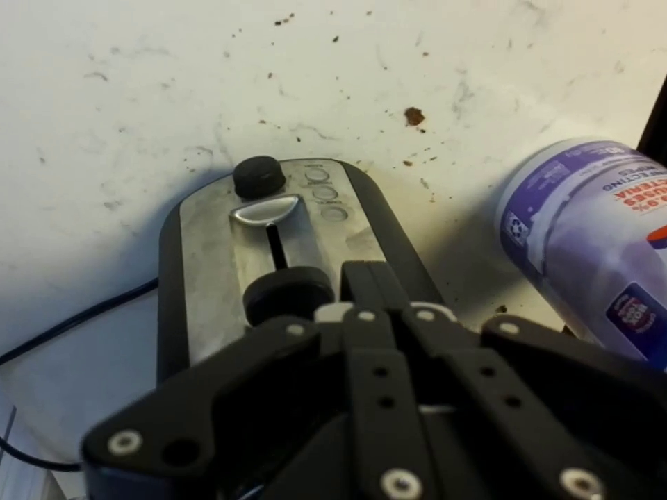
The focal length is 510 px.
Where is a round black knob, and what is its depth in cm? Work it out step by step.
Pixel: (258, 176)
Opposite edges: (234, 184), (281, 170)
Size in pixels = sqrt((281 - 234)^2 + (184 - 170)^2) = 49 px
Real size ≈ 2.7 cm
Distance from the camera = focal length * real size / size in pixels = 510 * 2.7 / 49 = 28.1 cm
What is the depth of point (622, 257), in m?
0.277
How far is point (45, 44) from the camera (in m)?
0.266
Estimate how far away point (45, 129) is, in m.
0.291
